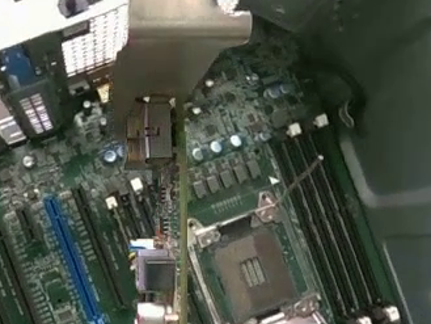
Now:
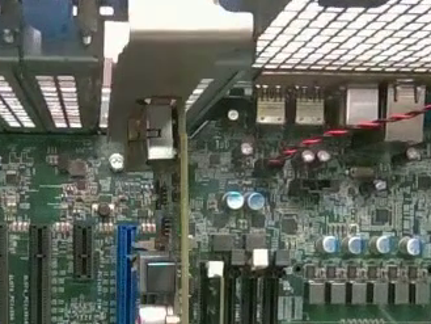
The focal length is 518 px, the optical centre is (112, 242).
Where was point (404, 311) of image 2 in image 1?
[249, 184]
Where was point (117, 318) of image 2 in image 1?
[66, 259]
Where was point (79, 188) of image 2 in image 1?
[11, 187]
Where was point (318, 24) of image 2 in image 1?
[90, 40]
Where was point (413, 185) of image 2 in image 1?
[223, 102]
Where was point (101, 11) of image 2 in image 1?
out of view
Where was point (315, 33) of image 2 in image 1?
[93, 44]
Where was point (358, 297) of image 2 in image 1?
[214, 186]
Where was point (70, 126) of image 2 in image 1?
out of view
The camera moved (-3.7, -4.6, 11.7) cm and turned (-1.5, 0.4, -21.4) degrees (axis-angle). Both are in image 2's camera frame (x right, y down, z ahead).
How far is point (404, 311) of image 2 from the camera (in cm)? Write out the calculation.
Same point in image 1: (249, 184)
Lens distortion: small
Without the rotation = (249, 184) rotated by (1.5, -0.4, 21.4) degrees = (260, 224)
Parallax in x = 260 - 404 = -144 px
Pixels from centre = 260 - 112 = 148 px
Depth = (focal length * move right - pixels from centre * move ahead) / parallax = (518 * (-3.7) - 148 * 11.7) / (-144) = (-1916.6 - 1731.6) / (-144) = -3648.2 / (-144) = 25.3 cm
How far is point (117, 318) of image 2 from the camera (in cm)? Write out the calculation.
Same point in image 1: (66, 259)
Lens distortion: small
Without the rotation = (66, 259) rotated by (1.5, -0.4, 21.4) degrees = (62, 227)
Parallax in y = 227 - 318 = -91 px
Pixels from centre = 227 - 242 = -15 px
Depth = (focal length * move down - pixels from centre * move ahead) / parallax = (518 * (-4.6) - (-15) * 11.7) / (-91) = (-2382.8 - (-175.5)) / (-91) = -2207.3 / (-91) = 24.3 cm
